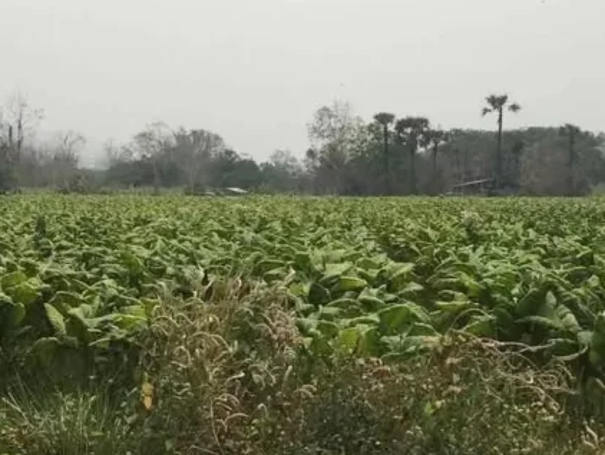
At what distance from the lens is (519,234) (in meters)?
12.8

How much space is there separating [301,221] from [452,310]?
11.2 meters

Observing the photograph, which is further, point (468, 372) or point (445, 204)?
point (445, 204)

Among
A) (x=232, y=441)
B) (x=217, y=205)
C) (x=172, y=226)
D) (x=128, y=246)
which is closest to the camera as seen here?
(x=232, y=441)

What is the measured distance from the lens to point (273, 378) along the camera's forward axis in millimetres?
4158

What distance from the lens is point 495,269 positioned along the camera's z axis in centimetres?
726

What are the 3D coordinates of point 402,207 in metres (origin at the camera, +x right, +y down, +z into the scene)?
(3.18, -0.60, 30.29)

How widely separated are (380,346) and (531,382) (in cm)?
90

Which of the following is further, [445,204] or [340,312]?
[445,204]

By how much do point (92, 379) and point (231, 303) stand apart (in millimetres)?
1054

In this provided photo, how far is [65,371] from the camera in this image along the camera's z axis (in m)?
5.49

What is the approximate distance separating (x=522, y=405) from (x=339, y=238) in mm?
7060

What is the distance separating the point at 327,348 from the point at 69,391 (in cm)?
149

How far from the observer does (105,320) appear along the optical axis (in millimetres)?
5471

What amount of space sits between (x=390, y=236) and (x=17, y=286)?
7732 mm

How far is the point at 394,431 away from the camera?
4025mm

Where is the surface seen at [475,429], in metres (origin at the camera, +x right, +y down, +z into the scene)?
(0.76, 0.89, 4.09)

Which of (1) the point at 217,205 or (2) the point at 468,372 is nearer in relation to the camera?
(2) the point at 468,372

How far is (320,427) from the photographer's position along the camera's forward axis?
402 centimetres

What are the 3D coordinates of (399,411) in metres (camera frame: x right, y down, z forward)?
(0.42, 0.80, 4.05)

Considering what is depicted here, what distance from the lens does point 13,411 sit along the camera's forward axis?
4.48 m

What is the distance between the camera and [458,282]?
274 inches

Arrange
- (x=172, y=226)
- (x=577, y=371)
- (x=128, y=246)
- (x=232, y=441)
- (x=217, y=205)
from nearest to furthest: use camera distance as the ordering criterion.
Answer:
1. (x=232, y=441)
2. (x=577, y=371)
3. (x=128, y=246)
4. (x=172, y=226)
5. (x=217, y=205)
